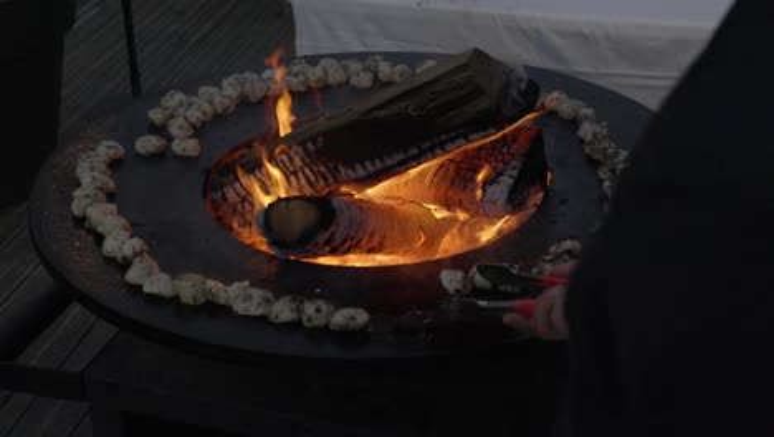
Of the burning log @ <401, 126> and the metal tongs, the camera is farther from the burning log.
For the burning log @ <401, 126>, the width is 0.14 metres.
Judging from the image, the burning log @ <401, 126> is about 0.56 metres long.
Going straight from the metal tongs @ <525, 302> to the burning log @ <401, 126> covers 0.48 metres.
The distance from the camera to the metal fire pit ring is 2.38 metres.
